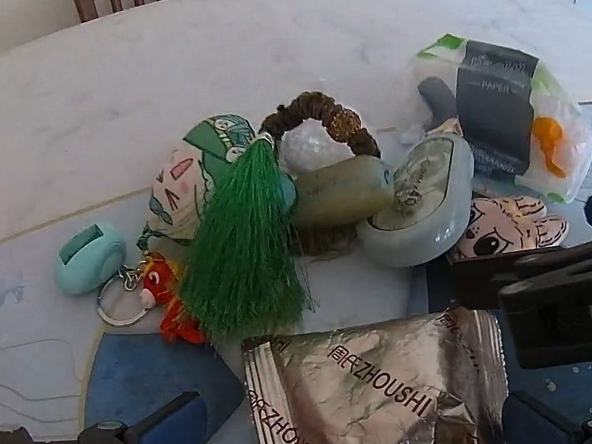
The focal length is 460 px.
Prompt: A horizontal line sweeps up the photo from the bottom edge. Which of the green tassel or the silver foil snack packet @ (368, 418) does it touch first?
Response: the silver foil snack packet

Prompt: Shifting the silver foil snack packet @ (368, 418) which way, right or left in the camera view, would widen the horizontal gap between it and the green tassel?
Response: right

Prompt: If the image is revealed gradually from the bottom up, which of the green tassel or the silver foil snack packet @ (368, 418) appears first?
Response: the silver foil snack packet

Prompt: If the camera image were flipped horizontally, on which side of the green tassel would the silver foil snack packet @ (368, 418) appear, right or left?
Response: left

